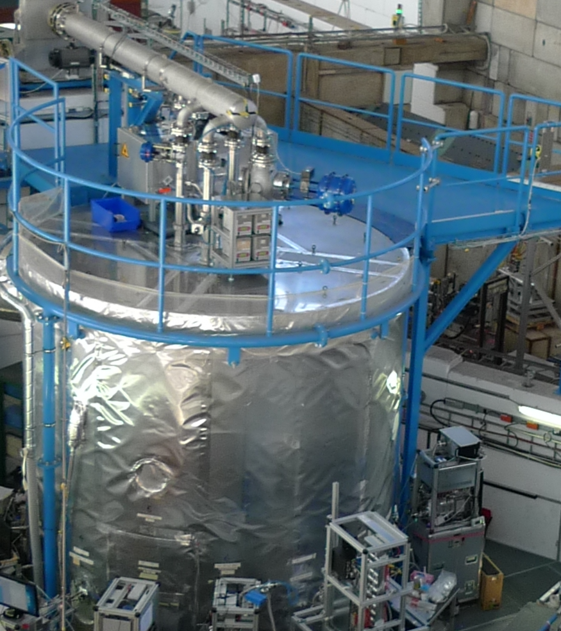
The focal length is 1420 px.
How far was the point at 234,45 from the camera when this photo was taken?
2037 centimetres

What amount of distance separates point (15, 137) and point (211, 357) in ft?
9.06

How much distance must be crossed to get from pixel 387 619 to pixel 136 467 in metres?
2.26

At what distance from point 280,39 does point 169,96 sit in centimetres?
913

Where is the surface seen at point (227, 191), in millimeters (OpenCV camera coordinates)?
(-414, -977, 11143)

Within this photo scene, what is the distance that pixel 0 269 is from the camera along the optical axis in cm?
1178

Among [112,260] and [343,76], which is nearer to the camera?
[112,260]

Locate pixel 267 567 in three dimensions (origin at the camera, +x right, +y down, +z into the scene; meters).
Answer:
(-0.11, 1.97, 11.22)

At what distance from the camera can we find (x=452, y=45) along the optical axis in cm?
2356

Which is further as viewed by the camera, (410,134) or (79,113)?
(410,134)

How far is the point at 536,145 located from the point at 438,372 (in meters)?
2.50

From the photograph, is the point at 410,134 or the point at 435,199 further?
the point at 410,134

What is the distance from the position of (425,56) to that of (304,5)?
13.7 ft

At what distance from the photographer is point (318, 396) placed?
10867 millimetres

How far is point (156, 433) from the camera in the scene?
35.4ft

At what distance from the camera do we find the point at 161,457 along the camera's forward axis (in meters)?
10.9

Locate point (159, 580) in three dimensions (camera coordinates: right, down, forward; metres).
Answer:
(-0.96, 2.09, 11.31)

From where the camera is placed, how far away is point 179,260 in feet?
36.7

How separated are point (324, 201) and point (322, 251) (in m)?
1.06

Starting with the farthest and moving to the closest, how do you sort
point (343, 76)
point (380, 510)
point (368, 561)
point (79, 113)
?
point (343, 76) → point (79, 113) → point (380, 510) → point (368, 561)

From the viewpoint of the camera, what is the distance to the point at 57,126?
40.5 feet

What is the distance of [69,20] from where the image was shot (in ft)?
45.7

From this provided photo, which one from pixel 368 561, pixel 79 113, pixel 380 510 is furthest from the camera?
pixel 79 113
